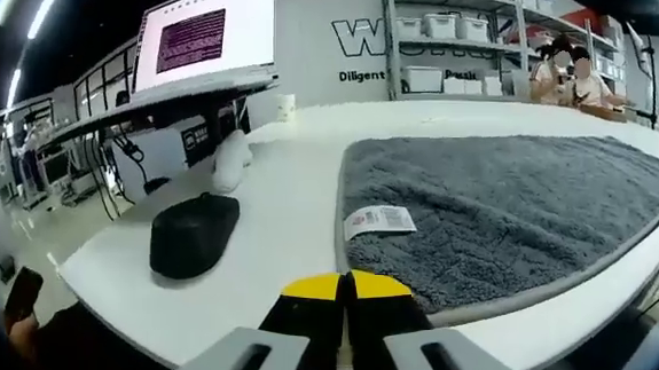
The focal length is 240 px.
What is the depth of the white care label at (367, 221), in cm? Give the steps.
Physical size ≈ 5.0 cm
Edges: (344, 225), (410, 216)
Apparent size = √((410 − 344)² + (225 − 216)²) = 67 px
Distance from the camera = focal length × physical size ÷ apparent size = 240 × 5.0 ÷ 67 = 17.9 cm
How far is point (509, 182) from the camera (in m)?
0.211
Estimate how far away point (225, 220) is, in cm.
16.7
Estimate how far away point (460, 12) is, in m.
2.372
